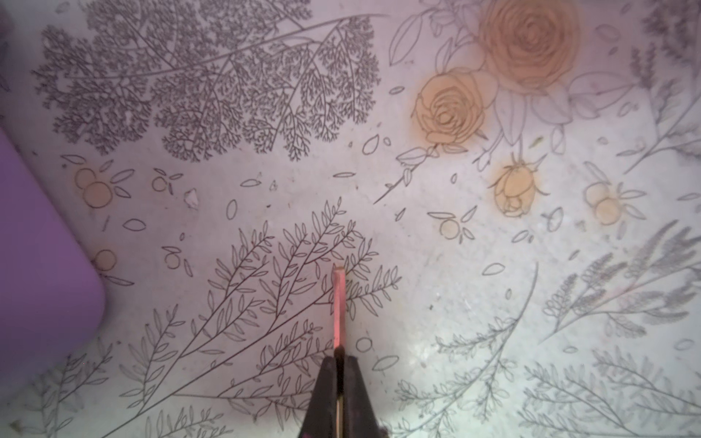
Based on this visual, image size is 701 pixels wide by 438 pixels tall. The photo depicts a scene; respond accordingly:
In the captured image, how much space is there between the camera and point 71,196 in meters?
0.096

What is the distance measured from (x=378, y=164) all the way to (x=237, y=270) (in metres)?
0.069

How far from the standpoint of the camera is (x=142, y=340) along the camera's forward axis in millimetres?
98

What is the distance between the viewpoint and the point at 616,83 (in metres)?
0.097

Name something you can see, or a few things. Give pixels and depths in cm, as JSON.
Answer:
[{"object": "thin metal bar", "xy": [338, 303], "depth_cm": 9.9}]

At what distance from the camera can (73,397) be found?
9.9 cm

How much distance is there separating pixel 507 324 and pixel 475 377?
0.080 feet

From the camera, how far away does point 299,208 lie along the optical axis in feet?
0.320

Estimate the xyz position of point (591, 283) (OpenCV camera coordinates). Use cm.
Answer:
(10.2, 2.0, 9.9)

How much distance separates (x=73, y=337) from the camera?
0.280 ft

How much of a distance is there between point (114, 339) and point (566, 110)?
20.0 centimetres

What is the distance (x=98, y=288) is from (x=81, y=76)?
7.7 cm

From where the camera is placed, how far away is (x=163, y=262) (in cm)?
9.7

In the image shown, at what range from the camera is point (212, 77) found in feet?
0.313

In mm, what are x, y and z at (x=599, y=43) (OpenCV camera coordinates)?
(102, -69, 96)
